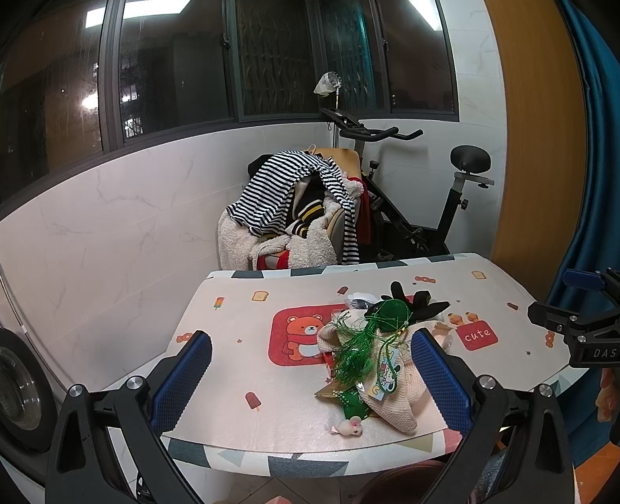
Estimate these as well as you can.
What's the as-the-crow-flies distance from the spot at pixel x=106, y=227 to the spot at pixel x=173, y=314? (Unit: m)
0.569 meters
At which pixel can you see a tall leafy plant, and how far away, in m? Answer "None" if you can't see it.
None
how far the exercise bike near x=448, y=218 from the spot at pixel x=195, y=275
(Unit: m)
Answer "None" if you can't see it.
1.298 meters
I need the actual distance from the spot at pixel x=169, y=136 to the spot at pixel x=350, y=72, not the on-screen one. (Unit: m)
1.439 meters
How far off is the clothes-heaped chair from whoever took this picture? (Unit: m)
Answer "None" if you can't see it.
0.988 meters
